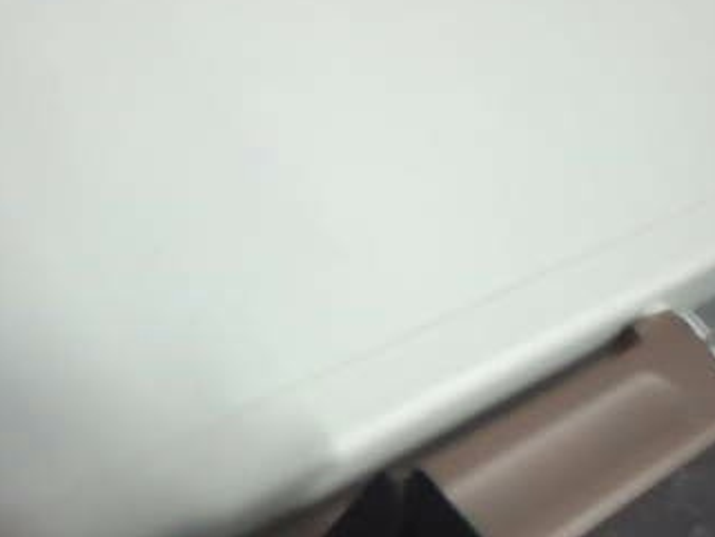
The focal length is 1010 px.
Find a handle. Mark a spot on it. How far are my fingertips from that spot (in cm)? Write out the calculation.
Where the fingertips would meet: at (409, 498), depth ≈ 12.3 cm
Handle: at (609, 444), depth ≈ 18.2 cm
Ahead = object depth - fingertip depth = 18.2 - 12.3 = 5.9 cm
Right of the fingertips ≈ 3.6 cm
Down from the fingertips ≈ 0.5 cm
Straight-line distance = sqrt(ahead^2 + right^2 + down^2) = sqrt(5.9^2 + 3.6^2 + 0.5^2) = 6.9 cm
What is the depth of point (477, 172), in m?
0.20
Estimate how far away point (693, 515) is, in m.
0.43
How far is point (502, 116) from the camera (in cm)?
21.2
